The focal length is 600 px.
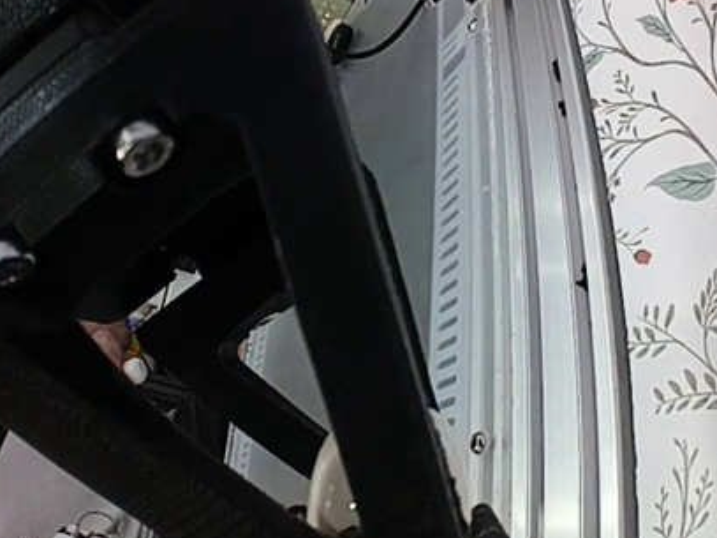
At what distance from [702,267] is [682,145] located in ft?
0.165

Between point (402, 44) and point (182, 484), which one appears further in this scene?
point (402, 44)

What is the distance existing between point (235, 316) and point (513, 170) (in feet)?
0.699

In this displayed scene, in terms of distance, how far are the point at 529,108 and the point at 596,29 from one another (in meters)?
0.058

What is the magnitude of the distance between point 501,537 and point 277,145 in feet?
0.216

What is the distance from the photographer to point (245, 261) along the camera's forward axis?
0.132 metres

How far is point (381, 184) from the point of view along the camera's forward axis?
46.4cm

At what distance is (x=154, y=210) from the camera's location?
6.6cm

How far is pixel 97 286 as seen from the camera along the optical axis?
0.069 meters

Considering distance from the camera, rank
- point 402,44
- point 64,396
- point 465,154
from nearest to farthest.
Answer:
point 64,396, point 465,154, point 402,44

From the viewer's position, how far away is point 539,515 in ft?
0.711

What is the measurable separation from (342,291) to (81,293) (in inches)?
1.31

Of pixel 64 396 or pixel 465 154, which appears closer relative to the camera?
pixel 64 396

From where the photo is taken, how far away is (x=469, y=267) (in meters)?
0.317

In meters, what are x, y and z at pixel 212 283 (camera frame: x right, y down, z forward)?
(-0.033, 0.003, 0.132)

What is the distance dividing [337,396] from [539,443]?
0.640 feet

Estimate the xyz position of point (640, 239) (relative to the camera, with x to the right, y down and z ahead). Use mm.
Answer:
(106, -10, 209)

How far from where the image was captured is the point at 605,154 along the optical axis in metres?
0.239

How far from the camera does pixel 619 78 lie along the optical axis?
24.1 centimetres

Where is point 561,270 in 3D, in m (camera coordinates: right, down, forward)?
(0.087, 0.001, 0.249)

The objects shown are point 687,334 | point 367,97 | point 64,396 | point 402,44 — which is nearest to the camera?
point 64,396

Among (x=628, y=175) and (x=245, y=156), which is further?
(x=628, y=175)

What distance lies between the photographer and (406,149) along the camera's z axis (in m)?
0.442
